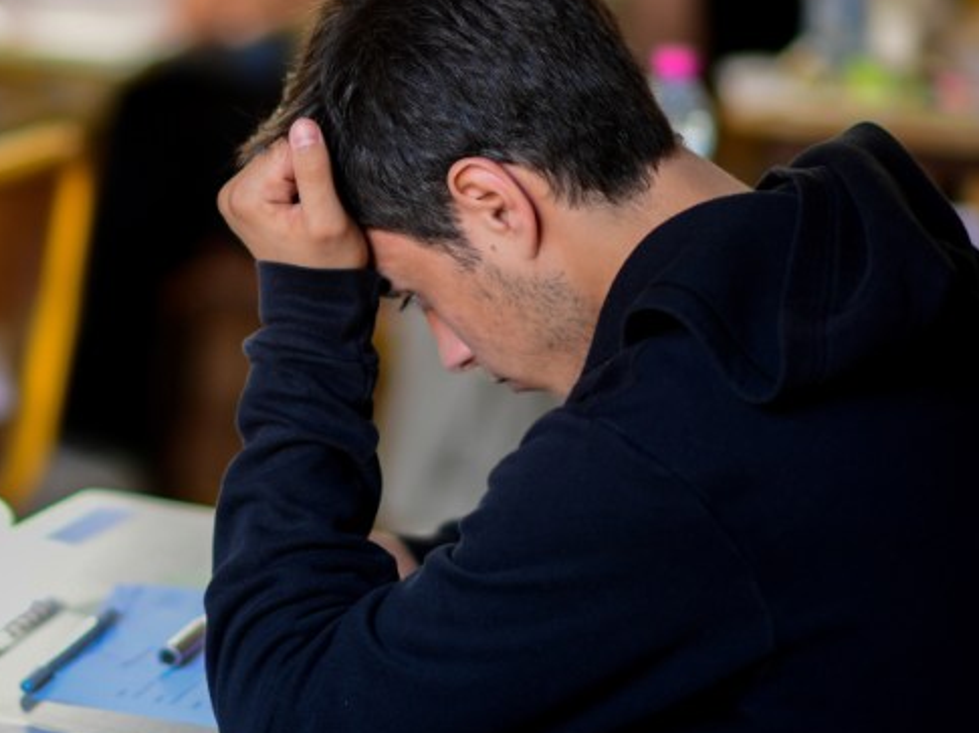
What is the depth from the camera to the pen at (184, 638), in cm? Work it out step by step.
Edge pixels: (158, 659), (206, 621)
Real size parallel to the image plane ≈ 3.5 cm
Size in the image = √((206 - 158)² + (659 - 621)²) = 61 px
Focal length ≈ 6130 px
Distance from the camera = focal length · real size / size in the image = 6130 · 3.5 / 61 = 351.7 cm
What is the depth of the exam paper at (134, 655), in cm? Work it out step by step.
Edge pixels: (32, 698), (210, 698)
Real size parallel to the image plane ≈ 10.2 cm
Size in the image = 210 - 32 = 178 px
Distance from the camera = focal length · real size / size in the image = 6130 · 10.2 / 178 = 351.3 cm
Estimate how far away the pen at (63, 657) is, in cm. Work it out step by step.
Edge pixels: (20, 694), (116, 610)
Real size parallel to the image plane ≈ 7.4 cm
Size in the image = √((116 - 20)² + (694 - 610)²) = 128 px
Distance from the camera = focal length · real size / size in the image = 6130 · 7.4 / 128 = 354.4 cm
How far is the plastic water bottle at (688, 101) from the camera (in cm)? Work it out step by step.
Edge pixels: (669, 43), (701, 156)
Real size parallel to the image plane ≈ 9.2 cm
Size in the image = √((701 - 669)² + (156 - 43)²) = 117 px
Distance from the camera = focal length · real size / size in the image = 6130 · 9.2 / 117 = 482.0 cm
